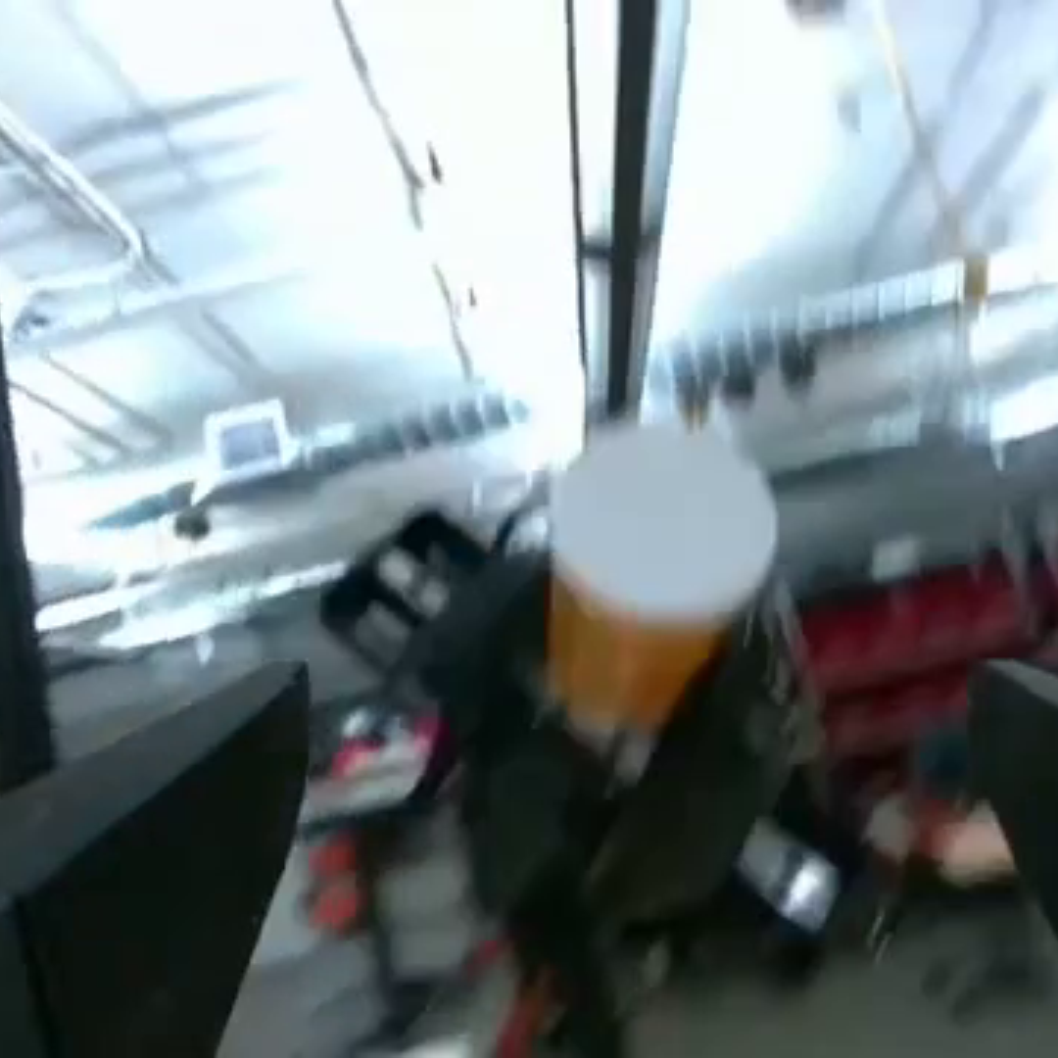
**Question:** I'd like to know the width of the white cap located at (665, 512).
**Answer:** About 4.3 cm, judging by the image.

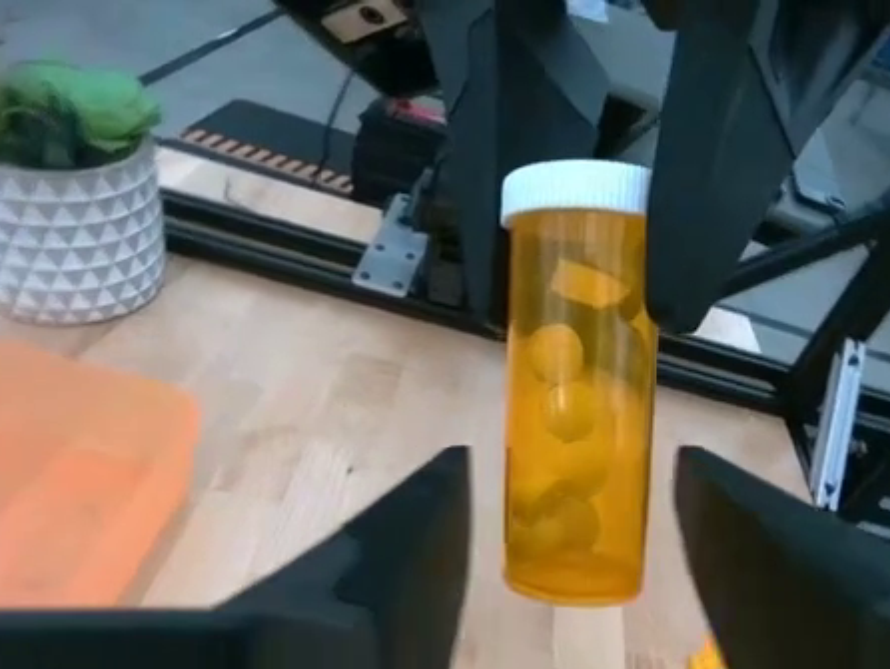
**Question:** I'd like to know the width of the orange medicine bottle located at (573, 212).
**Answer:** About 2.1 cm, judging by the image.

